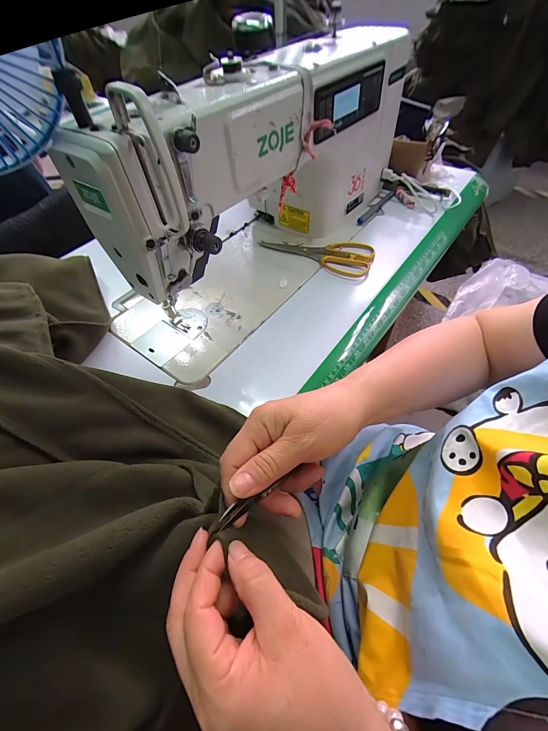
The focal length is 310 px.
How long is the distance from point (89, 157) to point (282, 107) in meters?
0.208

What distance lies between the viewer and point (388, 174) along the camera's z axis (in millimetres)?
579

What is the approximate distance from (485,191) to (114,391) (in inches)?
30.97

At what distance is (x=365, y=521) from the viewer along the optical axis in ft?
1.177

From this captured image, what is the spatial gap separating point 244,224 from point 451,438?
490mm

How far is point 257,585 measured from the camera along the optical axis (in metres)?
0.172

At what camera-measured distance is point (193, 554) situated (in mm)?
196

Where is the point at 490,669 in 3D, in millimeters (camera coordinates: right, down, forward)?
(103, 144, 148)

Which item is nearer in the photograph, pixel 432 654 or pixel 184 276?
pixel 432 654

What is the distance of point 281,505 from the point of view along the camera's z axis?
0.220 meters

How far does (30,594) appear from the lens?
17.7cm

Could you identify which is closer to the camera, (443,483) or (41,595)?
(41,595)

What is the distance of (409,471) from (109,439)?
0.277 metres

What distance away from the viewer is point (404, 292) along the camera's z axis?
0.457 meters

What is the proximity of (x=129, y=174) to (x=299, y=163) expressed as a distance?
221 mm

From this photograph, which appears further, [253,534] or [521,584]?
[253,534]

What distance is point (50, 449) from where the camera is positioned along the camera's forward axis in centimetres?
24.4

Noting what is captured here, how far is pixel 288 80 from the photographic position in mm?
324

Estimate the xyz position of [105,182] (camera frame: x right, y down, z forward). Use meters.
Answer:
(-0.129, -0.140, 0.238)

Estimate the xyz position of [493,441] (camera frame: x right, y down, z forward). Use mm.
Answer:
(149, 51, 212)

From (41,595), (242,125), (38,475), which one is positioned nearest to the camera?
(41,595)

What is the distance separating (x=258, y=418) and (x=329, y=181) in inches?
16.27

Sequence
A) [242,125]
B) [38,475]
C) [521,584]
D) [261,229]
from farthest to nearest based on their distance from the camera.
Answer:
[261,229] → [242,125] → [38,475] → [521,584]
